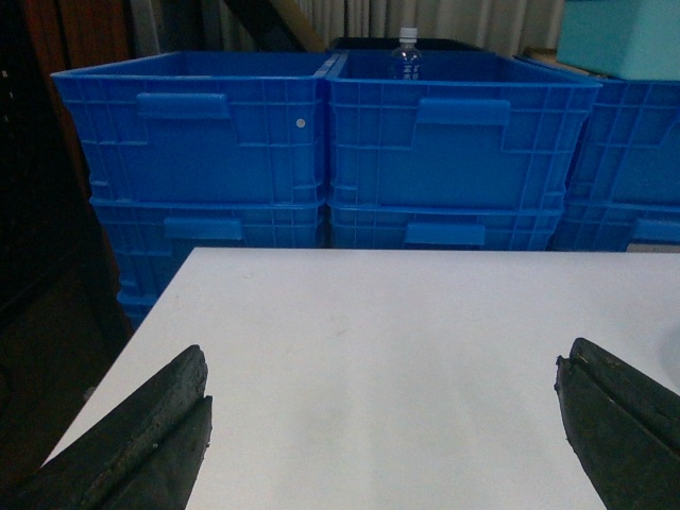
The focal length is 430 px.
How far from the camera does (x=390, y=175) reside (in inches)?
21.37

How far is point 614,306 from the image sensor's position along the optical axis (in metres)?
0.48

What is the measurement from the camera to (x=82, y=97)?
19.19 inches

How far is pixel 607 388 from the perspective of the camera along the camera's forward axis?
0.285 feet

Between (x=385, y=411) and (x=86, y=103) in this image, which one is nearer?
(x=385, y=411)

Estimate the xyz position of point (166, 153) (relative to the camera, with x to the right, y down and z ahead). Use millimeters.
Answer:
(-224, -134, 519)

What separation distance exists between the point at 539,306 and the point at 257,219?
1.172 feet

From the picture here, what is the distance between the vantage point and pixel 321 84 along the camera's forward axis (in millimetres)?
495

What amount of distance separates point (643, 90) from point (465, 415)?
17.68 inches

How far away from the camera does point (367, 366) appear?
39.1cm

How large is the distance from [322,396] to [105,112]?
0.41 metres

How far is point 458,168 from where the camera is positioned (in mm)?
535

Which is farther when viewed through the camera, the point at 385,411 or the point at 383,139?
the point at 383,139

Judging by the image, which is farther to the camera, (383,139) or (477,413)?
(383,139)

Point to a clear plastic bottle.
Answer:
(405, 53)

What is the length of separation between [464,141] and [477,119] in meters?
0.03

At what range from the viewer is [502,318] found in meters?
0.46

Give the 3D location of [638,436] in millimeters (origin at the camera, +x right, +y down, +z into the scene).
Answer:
(53, 32, 80)
